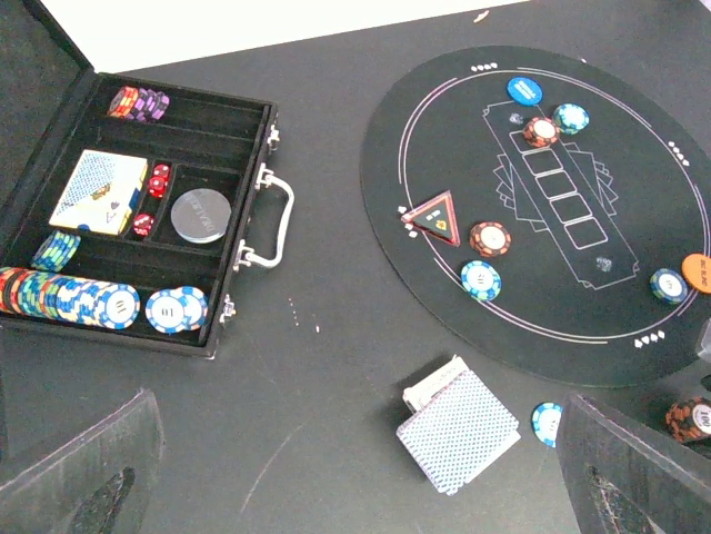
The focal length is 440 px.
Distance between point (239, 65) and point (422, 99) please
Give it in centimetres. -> It comes to 24 centimetres.
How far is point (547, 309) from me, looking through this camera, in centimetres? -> Roughly 47 centimetres.
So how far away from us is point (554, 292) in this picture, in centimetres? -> About 48 centimetres.
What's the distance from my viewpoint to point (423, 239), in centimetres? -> Looks like 48 centimetres.
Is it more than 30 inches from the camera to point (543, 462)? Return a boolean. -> False
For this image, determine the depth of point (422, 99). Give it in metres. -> I'd estimate 0.57 metres.
